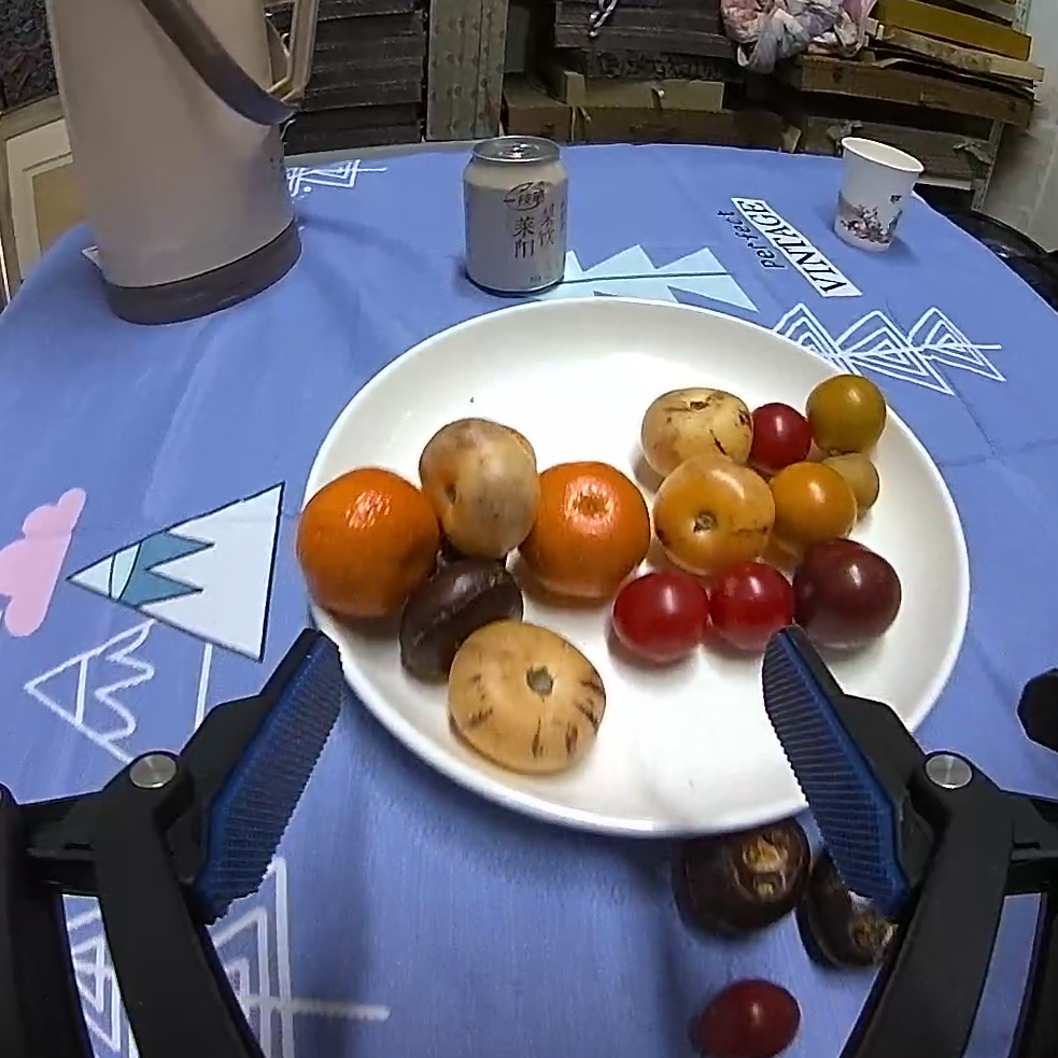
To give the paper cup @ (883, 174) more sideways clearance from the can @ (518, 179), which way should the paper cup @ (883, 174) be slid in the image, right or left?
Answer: right
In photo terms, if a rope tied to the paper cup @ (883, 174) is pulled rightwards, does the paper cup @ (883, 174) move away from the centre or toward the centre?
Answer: away from the centre
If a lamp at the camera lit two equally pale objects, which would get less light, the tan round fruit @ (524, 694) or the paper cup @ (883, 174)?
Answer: the paper cup
